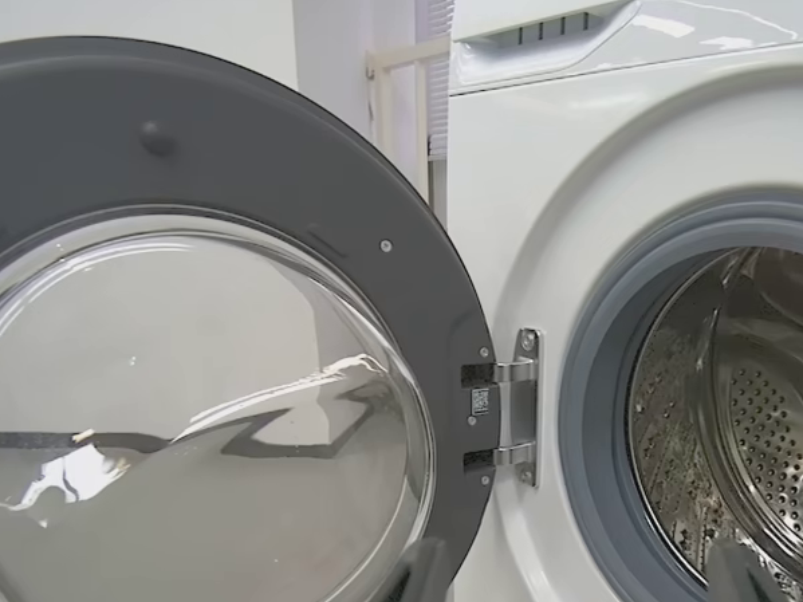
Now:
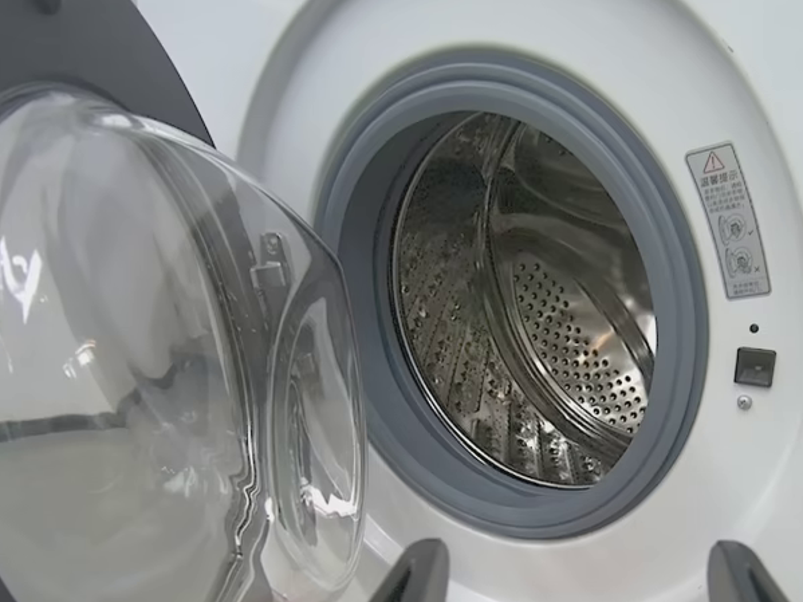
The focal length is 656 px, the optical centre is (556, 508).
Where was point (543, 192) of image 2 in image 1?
[782, 303]
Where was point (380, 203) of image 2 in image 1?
[642, 315]
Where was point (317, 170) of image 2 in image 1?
[592, 281]
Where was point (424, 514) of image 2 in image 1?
out of view
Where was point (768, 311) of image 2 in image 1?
out of view
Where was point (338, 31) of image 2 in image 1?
[645, 157]
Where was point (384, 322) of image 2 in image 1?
[618, 425]
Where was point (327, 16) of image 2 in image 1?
[637, 142]
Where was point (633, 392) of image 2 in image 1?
out of view
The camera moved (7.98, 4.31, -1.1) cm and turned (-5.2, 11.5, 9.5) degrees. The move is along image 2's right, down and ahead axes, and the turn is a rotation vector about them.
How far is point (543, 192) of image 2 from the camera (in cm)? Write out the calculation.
Match in image 1: (782, 303)
Lens distortion: small
Without the rotation = (782, 303) rotated by (5.2, -11.5, -9.5) degrees = (607, 222)
Parallax in x = 607 - 543 = 64 px
Pixels from centre = 607 - 556 = 51 px
Depth = (focal length * move right - pixels from centre * move ahead) / parallax = (656 * 7.98 - 51 * (-1.1)) / 64 = (5234.88 - (-56.1)) / 64 = 5290.98 / 64 = 82.7 cm
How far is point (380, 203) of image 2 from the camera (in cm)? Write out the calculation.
Match in image 1: (642, 315)
Lens distortion: small
Without the rotation = (642, 315) rotated by (5.2, -11.5, -9.5) degrees = (472, 248)
Parallax in x = 472 - 380 = 92 px
Pixels from centre = 472 - 556 = -84 px
Depth = (focal length * move right - pixels from centre * move ahead) / parallax = (656 * 7.98 - (-84) * (-1.1)) / 92 = (5234.88 - 92.4) / 92 = 5142.48 / 92 = 55.9 cm
